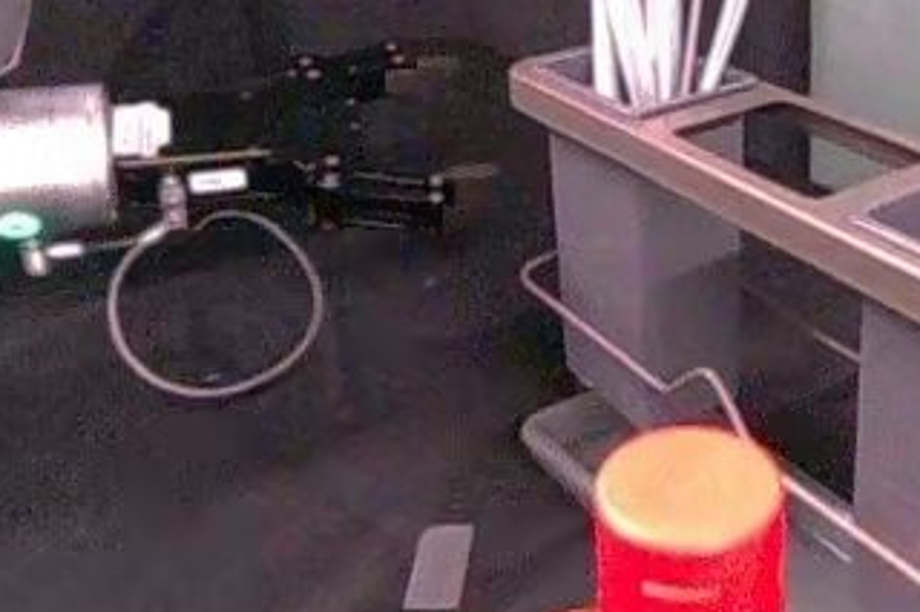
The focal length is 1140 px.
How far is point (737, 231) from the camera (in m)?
0.39
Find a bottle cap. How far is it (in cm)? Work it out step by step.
Pixel: (691, 495)
Edges: (596, 544), (783, 544)
Span in pixels = 783 - 596 = 187 px
Real span ≈ 2.8 cm
Depth = focal length · real span / span in pixels = 1140 · 2.8 / 187 = 17.1 cm
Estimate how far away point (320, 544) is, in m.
0.41
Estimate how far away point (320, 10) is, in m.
0.92
